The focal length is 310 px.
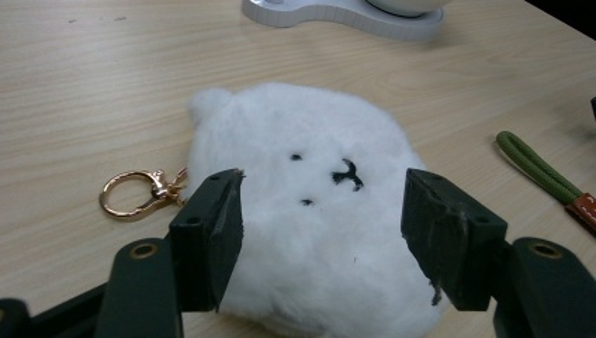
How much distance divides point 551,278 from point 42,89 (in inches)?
9.42

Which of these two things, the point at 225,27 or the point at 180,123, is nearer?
the point at 180,123

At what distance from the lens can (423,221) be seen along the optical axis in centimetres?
8.9

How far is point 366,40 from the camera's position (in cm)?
29.5

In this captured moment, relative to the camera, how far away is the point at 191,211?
0.074m

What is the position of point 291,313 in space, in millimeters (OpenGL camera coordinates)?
(-2, -56, -119)

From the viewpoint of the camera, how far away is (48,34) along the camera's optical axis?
0.205 metres

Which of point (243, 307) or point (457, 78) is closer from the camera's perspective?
point (243, 307)

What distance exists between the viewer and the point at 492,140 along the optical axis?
0.243 metres

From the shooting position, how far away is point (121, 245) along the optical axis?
134mm

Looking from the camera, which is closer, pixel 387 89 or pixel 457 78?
pixel 387 89

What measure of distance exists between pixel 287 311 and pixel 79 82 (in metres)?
0.182

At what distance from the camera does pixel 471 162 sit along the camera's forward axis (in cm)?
22.1

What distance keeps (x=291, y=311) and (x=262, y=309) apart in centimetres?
1.2

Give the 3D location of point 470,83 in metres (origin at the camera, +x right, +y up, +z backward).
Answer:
(0.165, 0.081, -0.290)

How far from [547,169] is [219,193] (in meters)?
0.247

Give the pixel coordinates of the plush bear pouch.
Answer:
(309, 204)

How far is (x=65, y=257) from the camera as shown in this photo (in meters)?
0.126
